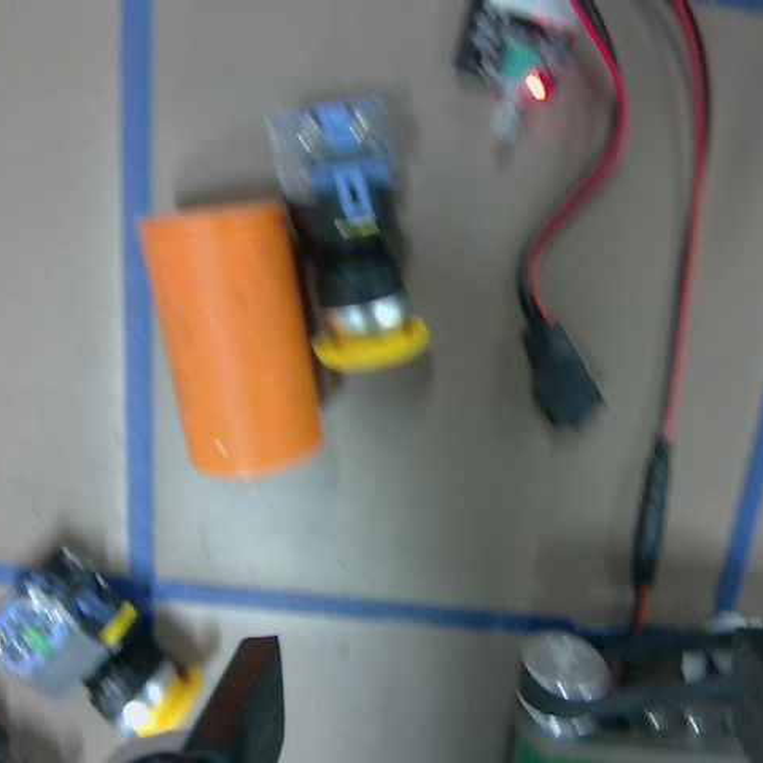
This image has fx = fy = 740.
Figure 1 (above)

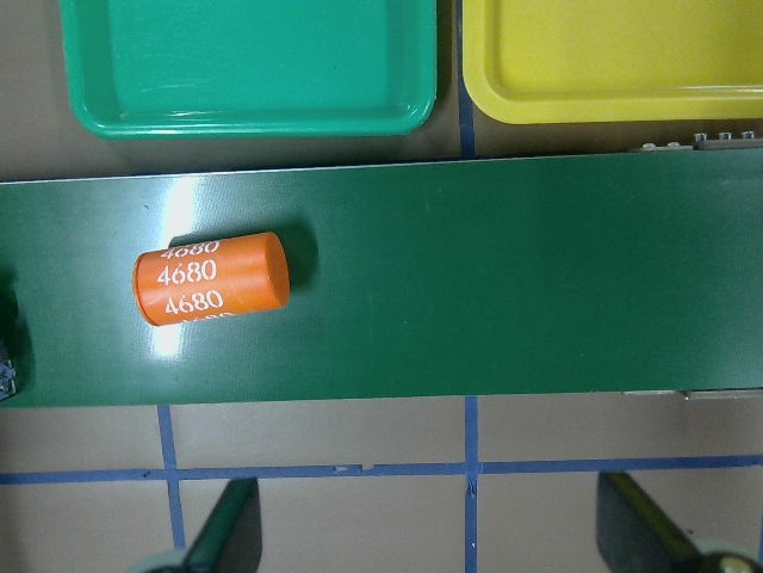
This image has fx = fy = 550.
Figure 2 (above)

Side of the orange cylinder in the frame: left.
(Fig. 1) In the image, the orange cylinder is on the left.
